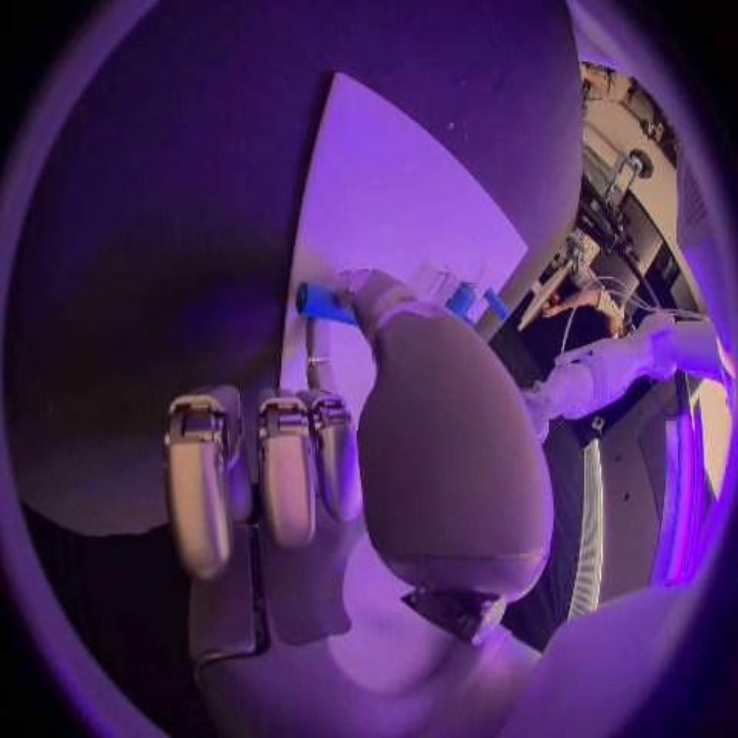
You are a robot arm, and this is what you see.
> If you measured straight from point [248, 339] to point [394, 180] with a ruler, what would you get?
10.6 centimeters.
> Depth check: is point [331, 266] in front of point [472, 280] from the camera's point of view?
Yes.
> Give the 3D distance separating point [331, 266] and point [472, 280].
19.2 centimeters.
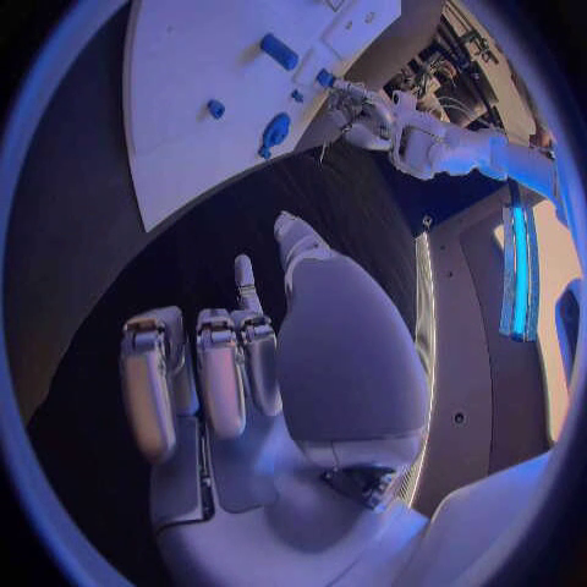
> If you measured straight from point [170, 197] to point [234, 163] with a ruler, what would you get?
12.1 centimeters.
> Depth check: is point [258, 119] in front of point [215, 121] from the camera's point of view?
No.
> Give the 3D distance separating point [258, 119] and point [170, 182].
14.5 centimeters.
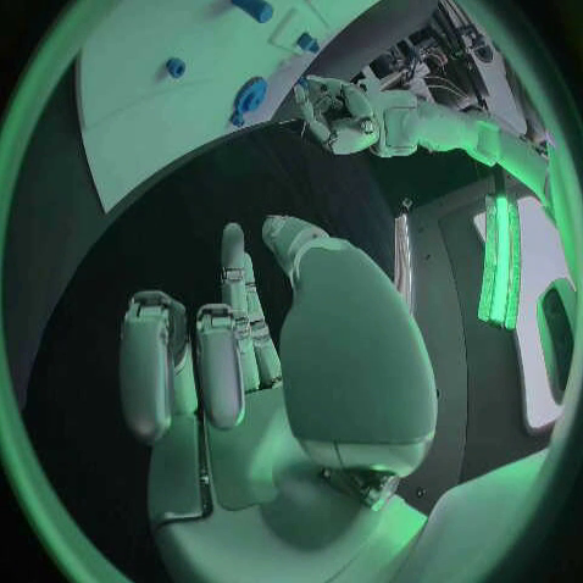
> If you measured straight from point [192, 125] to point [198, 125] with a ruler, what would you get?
1.3 centimeters.
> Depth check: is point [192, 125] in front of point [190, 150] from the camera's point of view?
Yes.
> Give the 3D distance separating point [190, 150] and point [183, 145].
2.6 centimeters.
